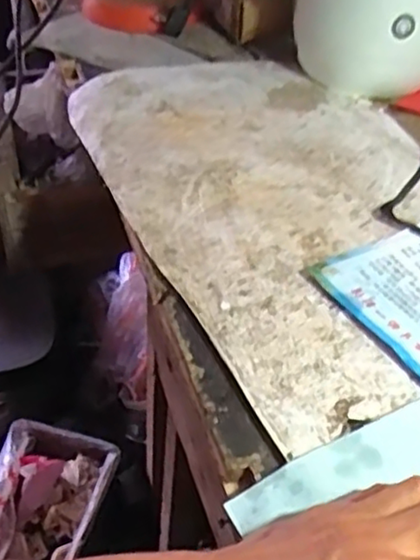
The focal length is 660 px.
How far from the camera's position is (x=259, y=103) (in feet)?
2.180

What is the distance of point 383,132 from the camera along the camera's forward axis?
0.640 m

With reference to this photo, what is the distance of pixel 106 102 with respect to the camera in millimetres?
648

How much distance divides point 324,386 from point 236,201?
0.197m

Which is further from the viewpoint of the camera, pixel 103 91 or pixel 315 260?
pixel 103 91

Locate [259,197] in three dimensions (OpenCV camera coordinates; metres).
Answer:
(0.041, -0.068, 0.542)

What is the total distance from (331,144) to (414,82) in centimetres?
16.2

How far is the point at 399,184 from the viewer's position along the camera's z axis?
0.570 metres

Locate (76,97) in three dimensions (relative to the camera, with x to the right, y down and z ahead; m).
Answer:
(-0.132, -0.181, 0.661)

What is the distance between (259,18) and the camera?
0.779m

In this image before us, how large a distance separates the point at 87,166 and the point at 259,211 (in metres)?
0.272

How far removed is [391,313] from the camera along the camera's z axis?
0.443m

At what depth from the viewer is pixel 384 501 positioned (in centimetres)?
30.2

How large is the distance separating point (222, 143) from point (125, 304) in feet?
2.198

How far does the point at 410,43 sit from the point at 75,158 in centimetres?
36.6

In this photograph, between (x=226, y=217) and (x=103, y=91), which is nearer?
(x=226, y=217)

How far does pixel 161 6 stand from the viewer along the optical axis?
814mm

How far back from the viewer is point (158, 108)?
646 millimetres

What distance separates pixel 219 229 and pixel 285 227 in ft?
0.166

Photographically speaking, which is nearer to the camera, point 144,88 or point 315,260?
point 315,260

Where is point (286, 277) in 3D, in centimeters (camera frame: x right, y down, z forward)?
(5.5, -0.2, 46.9)
